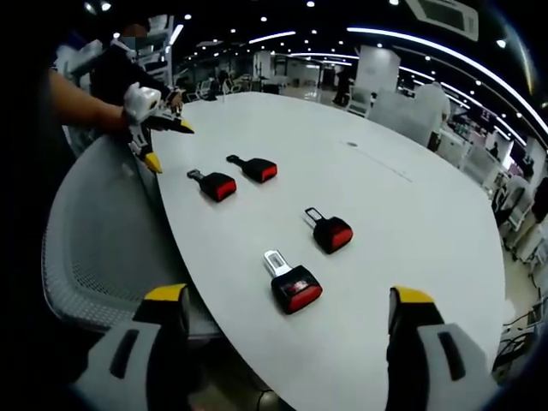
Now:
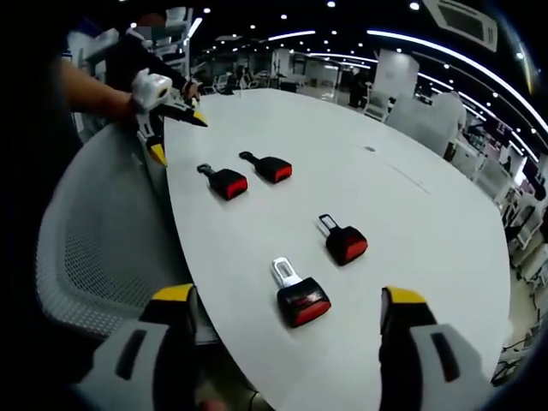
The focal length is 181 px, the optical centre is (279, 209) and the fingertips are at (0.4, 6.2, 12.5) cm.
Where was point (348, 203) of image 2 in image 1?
[333, 197]
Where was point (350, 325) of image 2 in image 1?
[343, 309]
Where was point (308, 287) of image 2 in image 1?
[299, 274]
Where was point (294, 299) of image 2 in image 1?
[287, 286]
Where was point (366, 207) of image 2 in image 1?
[351, 199]
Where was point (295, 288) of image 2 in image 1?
[287, 277]
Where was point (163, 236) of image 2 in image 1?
[160, 240]
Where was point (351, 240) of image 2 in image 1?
[337, 229]
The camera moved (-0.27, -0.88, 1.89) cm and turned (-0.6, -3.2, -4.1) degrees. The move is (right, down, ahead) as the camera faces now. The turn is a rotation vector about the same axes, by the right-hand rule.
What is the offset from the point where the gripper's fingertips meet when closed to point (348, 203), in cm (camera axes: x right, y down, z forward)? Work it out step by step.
Match in image 1: (333, 197)
Lens distortion: small
With the camera's turn undone = (333, 197) rotated by (0.6, 3.2, 4.1) degrees = (345, 199)
Disparity in y = 199 − 203 = -4 px, too small to triangulate
Depth by eye ≈ 33.2 cm
Right of the camera ≈ 13.5 cm
Down from the camera ≈ -1.2 cm
Offset = (right, down, depth) − fingertips = (13.5, -1.2, 33.2) − (0.4, 6.2, 12.5) = (13.1, -7.4, 20.7) cm
Between the fingers? no
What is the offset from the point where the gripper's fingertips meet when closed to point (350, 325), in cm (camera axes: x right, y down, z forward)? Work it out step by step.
Match in image 1: (343, 309)
Lens distortion: too large to triangulate
Depth by eye ≈ 17.4 cm
Right of the camera ≈ 8.7 cm
Down from the camera ≈ 14.1 cm
Offset = (right, down, depth) − fingertips = (8.7, 14.1, 17.4) − (0.4, 6.2, 12.5) = (8.3, 7.9, 4.9) cm
Between the fingers? no
